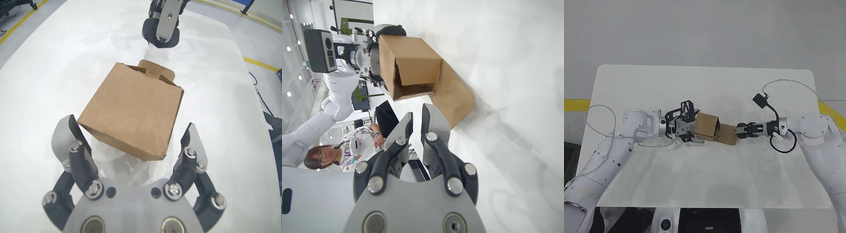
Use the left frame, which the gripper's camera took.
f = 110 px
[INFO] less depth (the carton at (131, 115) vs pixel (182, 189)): pixel (182, 189)
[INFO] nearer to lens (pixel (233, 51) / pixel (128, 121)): pixel (128, 121)
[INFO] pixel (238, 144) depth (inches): 7
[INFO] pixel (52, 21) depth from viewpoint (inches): 10
